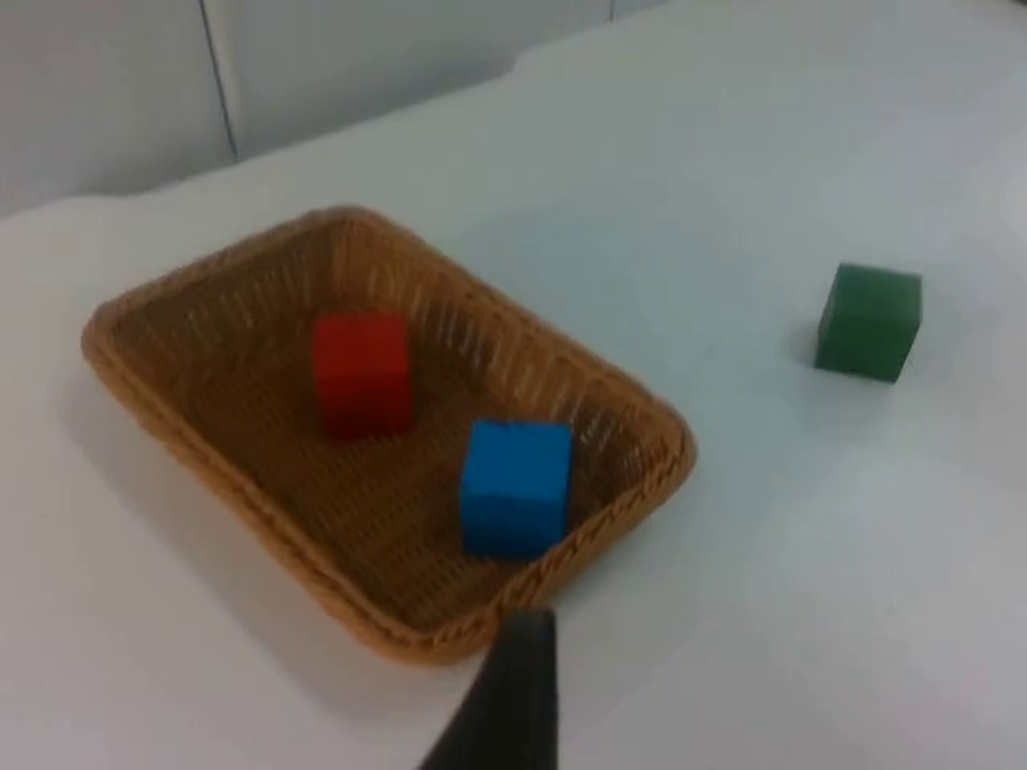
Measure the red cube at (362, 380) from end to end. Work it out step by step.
True size ≈ 6.8 cm
Endpoints: (358, 312), (366, 437)
Size in the image = sqrt((366 - 358)^2 + (437 - 312)^2) = 125 px
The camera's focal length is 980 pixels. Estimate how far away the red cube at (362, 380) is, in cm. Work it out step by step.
Distance from the camera = focal length * true size / size in the image = 980 * 6.8 / 125 = 53.3 cm
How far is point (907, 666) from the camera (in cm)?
46.4
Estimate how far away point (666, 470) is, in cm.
46.2
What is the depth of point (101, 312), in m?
0.53
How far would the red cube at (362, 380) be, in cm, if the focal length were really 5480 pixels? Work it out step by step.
Distance from the camera = focal length * true size / size in the image = 5480 * 6.8 / 125 = 298.1 cm
